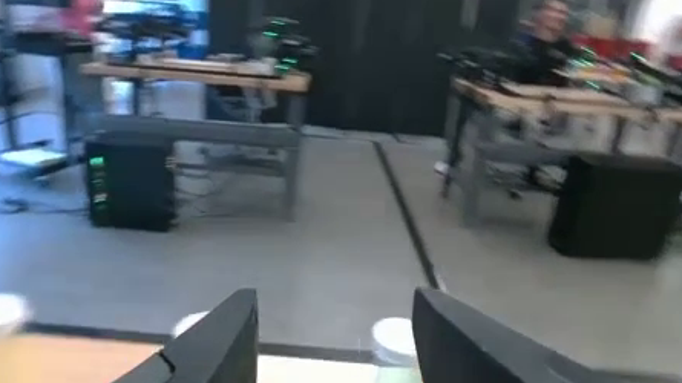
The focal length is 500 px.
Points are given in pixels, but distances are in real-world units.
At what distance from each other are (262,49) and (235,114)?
963 millimetres

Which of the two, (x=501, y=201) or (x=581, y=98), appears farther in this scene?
(x=501, y=201)

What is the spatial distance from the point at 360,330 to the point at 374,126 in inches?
120.84

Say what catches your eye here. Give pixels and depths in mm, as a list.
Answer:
- pale bottle (399, 368): 206 mm

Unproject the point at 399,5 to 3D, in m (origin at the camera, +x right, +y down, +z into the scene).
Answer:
(0.500, -1.633, 4.540)

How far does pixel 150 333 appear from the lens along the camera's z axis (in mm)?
1858

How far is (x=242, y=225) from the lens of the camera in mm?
2922

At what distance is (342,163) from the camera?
4375 mm

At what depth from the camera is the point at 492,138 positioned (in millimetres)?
3621

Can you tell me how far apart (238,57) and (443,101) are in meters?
2.236

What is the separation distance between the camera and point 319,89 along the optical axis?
4723mm

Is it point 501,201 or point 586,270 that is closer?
point 586,270

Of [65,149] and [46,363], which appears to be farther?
[65,149]

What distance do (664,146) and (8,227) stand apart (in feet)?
15.332

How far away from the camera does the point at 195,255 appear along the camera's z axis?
2.501 meters

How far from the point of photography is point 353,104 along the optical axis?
188.82 inches

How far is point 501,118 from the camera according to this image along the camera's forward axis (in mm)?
3753

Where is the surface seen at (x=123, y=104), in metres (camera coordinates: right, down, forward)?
(-1.504, -0.598, 3.347)
